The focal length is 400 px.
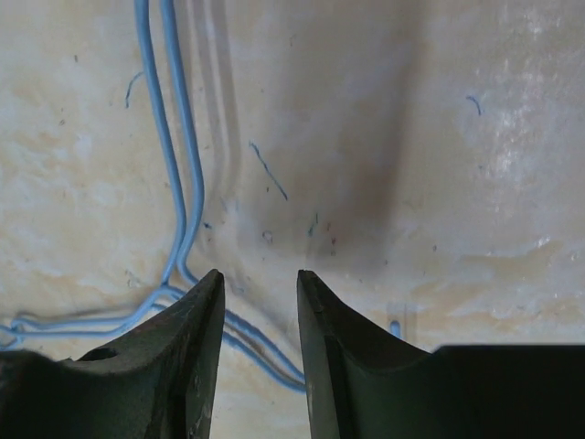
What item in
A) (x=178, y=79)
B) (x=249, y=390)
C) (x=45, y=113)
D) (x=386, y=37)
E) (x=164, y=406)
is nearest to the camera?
(x=164, y=406)

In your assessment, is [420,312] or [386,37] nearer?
[386,37]

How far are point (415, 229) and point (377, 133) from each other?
0.036m

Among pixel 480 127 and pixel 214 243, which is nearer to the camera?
pixel 480 127

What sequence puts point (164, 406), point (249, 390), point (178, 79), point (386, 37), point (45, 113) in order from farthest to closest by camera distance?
point (249, 390), point (45, 113), point (178, 79), point (386, 37), point (164, 406)

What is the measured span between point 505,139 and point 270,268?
95 mm

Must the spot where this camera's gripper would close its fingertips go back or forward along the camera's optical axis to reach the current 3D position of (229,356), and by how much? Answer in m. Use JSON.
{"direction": "forward", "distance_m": 0.057}

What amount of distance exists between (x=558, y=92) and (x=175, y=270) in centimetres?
15.3

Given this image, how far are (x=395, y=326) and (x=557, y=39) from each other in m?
0.111

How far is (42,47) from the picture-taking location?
5.26 inches

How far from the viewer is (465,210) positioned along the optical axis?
0.419 feet

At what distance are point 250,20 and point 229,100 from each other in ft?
0.082

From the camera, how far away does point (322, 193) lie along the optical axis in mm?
138

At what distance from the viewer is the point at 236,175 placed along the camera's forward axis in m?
0.142

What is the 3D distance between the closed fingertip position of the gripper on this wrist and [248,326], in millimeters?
50

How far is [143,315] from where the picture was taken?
0.206 m

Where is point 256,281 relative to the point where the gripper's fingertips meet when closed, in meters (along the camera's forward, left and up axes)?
(0.021, 0.004, -0.005)

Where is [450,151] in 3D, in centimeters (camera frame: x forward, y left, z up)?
(11.9, -4.6, 2.0)

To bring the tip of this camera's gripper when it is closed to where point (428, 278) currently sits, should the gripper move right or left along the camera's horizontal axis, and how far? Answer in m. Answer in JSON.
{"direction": "right", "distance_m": 0.061}

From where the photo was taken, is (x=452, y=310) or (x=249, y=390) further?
(x=249, y=390)

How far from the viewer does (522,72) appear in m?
0.103

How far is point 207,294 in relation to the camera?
0.112m

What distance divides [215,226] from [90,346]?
0.480 ft

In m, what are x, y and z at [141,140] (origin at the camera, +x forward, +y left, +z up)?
(0.145, 0.057, 0.029)

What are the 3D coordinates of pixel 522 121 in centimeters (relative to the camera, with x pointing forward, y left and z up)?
(10.9, -6.2, 2.7)

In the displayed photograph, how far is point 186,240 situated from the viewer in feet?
0.545

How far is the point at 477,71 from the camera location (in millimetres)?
105
